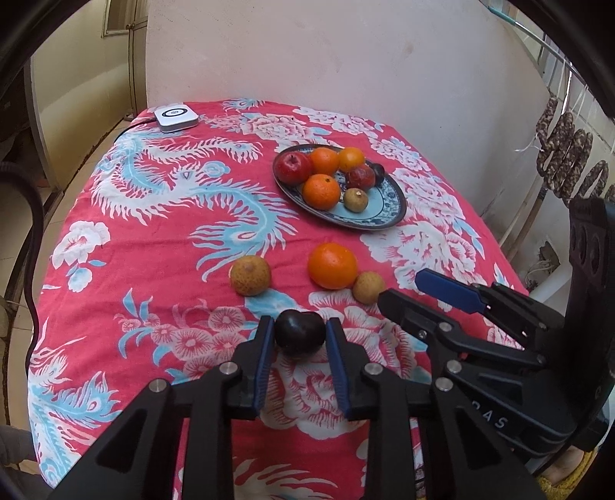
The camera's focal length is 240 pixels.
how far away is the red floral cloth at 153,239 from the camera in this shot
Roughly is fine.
approximately 16cm
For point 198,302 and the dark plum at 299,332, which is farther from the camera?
point 198,302
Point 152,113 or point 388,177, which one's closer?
point 388,177
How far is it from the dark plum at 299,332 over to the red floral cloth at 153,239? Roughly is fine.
approximately 13cm
